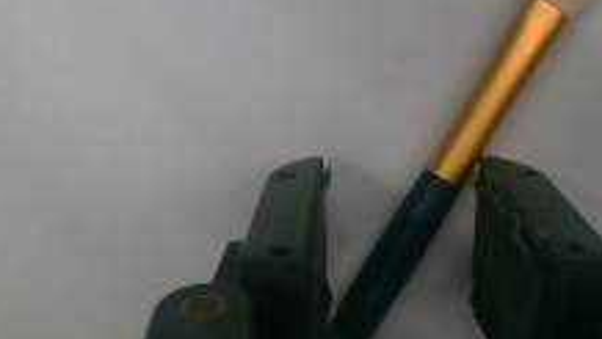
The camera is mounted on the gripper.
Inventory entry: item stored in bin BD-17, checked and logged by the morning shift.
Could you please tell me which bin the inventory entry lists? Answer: Bin BD-17
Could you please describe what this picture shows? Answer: A brush with a dark handle and a shiny gold-coloured section lies on a pale surface between two dark gripper fingers.
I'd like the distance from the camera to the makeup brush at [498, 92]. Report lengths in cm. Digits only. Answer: 10.3
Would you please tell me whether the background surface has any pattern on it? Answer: It looks plain, with no clear pattern.
